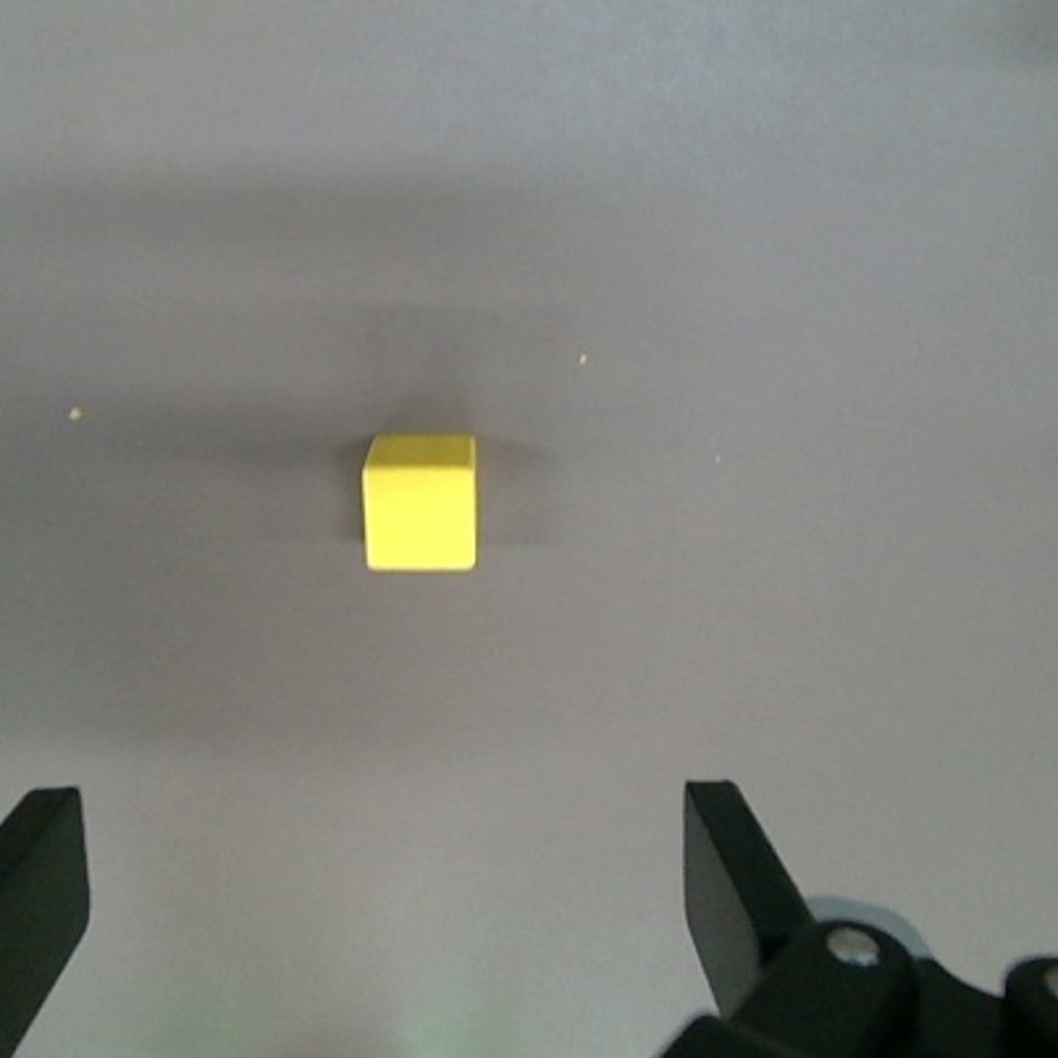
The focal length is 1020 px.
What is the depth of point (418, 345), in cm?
48.1
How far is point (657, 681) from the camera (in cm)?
52.8
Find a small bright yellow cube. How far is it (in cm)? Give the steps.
Pixel: (421, 479)
Edge pixels: (420, 437), (420, 568)
Span in pixels = 568 - 437 = 131 px
Actual span ≈ 6.1 cm
Depth = focal length * actual span / span in pixels = 1020 * 6.1 / 131 = 47.5 cm
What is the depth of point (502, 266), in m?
0.467
